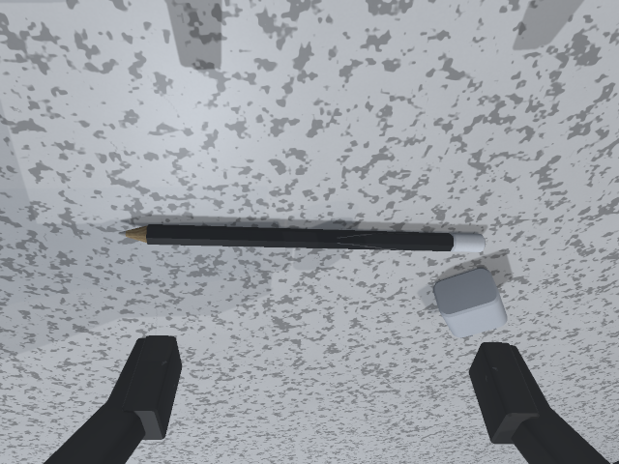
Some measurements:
The distance from the camera to the charger at x=470, y=303 is 21.2 cm.
As far as I can tell, the pencil at x=305, y=238 is 18.3 cm from the camera.
The surface at x=240, y=25 appears at a camera distance of 12.2 cm.
Comparing how far the surface at x=589, y=399 and the surface at x=231, y=88 are from the camera, the farther is the surface at x=589, y=399.
The camera's distance to the surface at x=280, y=8 comes out to 11.9 cm.
From the viewpoint of this photo, the surface at x=573, y=166 is 17.4 cm away.
The estimated depth of the surface at x=535, y=163 from the camera is 17.1 cm.
The surface at x=412, y=140 is at a depth of 15.7 cm.
